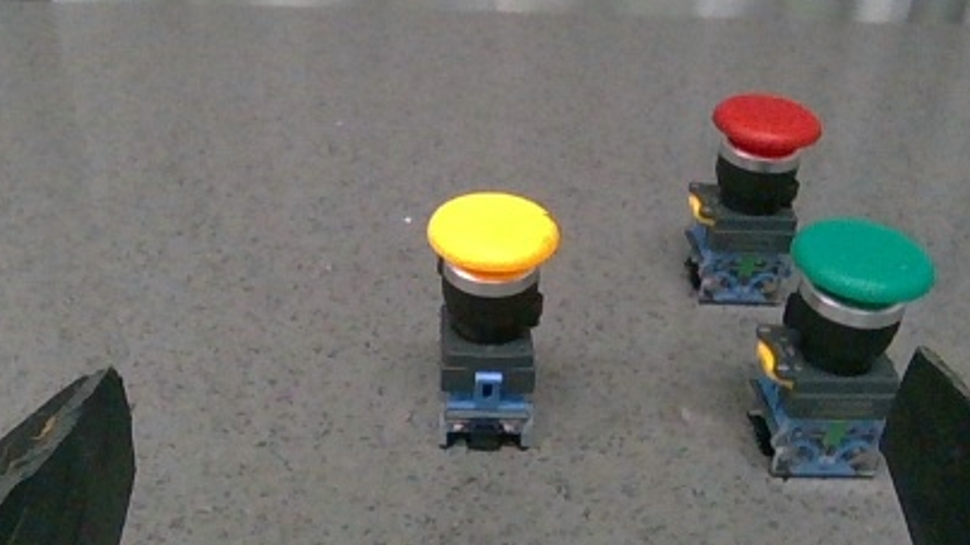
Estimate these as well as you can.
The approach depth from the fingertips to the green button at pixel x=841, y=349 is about 13.5cm.
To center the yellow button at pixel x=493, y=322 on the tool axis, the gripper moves 1.7cm right and 10.6cm down.
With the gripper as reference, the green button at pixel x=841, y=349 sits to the right.
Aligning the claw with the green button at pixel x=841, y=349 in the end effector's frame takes 11.5cm right and 10.6cm down.
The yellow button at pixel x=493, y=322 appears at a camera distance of 28.3cm.
